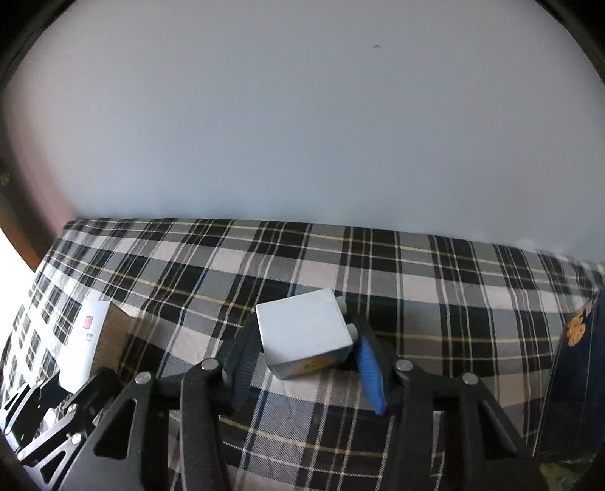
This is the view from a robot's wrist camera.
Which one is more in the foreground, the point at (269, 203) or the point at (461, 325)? the point at (461, 325)
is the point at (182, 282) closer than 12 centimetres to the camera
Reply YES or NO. NO
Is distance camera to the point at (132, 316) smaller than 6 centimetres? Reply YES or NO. NO
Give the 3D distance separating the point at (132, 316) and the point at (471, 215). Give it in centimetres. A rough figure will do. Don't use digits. twenty-six centimetres
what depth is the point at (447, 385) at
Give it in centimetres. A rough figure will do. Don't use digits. six centimetres
